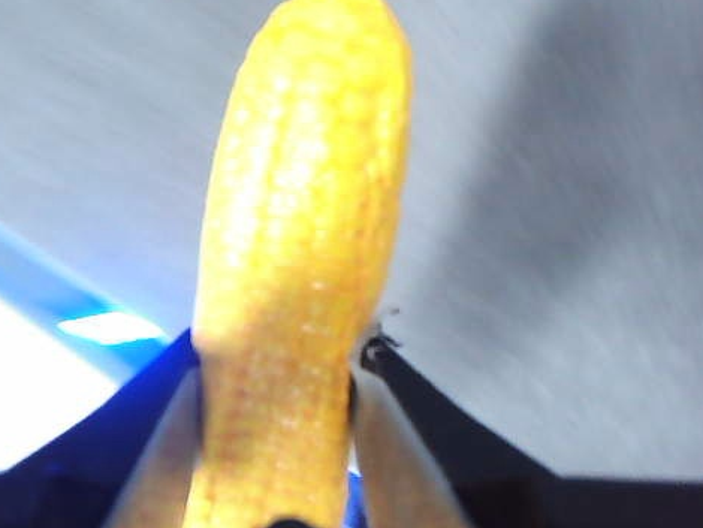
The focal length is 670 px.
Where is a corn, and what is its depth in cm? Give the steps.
Position in the image: (302, 207)
Edges: (199, 264), (381, 291)
Apparent size = √((381 − 199)² + (291 − 264)²) = 184 px
Physical size ≈ 3.2 cm
Depth = focal length × physical size / apparent size = 670 × 3.2 / 184 = 11.7 cm
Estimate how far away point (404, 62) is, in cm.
11.3
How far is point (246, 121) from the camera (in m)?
0.111
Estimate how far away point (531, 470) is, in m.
0.083
